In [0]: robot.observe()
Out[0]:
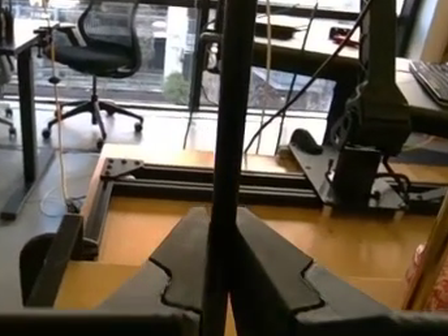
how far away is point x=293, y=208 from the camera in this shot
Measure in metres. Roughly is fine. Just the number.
0.6
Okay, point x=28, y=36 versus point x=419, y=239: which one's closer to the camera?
point x=419, y=239
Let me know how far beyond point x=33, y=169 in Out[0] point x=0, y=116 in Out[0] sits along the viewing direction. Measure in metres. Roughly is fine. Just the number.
0.4
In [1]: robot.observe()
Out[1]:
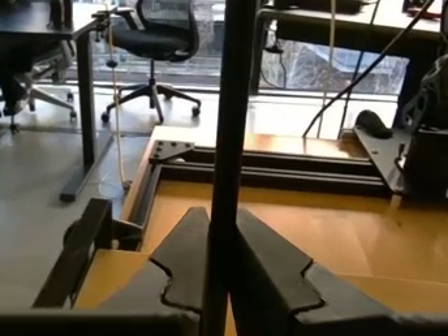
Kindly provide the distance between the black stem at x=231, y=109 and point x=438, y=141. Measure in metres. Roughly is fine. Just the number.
0.5
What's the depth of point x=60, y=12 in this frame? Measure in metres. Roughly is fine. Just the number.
1.7
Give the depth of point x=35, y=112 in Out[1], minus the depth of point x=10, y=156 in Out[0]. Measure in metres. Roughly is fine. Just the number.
0.4
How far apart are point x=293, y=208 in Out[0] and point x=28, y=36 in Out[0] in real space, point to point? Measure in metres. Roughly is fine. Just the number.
1.6
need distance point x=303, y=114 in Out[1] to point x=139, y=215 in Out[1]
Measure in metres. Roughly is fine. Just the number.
2.7
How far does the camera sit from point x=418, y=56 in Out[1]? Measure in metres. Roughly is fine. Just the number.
0.9
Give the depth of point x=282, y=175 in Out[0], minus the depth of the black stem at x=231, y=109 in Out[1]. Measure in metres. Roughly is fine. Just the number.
0.6
